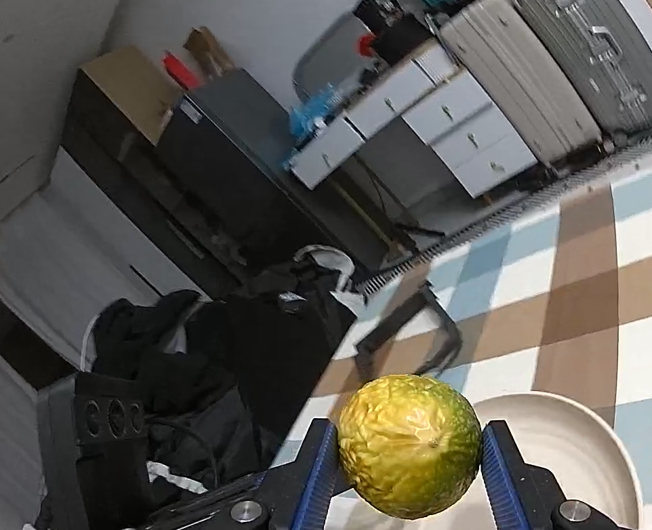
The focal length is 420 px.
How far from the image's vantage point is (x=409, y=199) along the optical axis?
2.422 meters

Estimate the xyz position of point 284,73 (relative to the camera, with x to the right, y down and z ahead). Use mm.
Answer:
(-283, -1133, 2279)

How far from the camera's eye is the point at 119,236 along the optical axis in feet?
10.379

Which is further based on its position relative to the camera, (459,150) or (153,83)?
(153,83)

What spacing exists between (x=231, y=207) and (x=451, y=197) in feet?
4.081

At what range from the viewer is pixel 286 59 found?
7.287 ft

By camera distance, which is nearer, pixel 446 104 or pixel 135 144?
pixel 446 104

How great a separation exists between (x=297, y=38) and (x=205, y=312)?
182.7 cm

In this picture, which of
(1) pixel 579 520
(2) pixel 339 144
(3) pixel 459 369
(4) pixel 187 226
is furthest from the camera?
(4) pixel 187 226

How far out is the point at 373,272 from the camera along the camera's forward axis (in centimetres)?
225.4

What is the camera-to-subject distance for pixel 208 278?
9.905 ft

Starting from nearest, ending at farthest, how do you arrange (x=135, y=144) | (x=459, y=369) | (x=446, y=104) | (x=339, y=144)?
1. (x=459, y=369)
2. (x=446, y=104)
3. (x=339, y=144)
4. (x=135, y=144)

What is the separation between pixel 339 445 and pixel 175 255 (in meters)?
3.125

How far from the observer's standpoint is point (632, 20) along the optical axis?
98.5 centimetres

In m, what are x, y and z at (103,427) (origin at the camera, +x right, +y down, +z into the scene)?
(-0.106, 0.067, 0.160)

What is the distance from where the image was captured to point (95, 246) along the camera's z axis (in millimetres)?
3366

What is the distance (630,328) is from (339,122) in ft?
5.637

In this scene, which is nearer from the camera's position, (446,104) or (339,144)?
(446,104)

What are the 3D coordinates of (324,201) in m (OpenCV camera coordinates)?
(-0.015, -0.343, 2.244)

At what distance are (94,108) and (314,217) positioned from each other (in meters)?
1.807

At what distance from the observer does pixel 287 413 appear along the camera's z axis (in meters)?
0.731

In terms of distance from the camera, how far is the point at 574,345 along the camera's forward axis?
0.246 meters

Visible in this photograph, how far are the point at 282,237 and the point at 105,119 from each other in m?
1.562
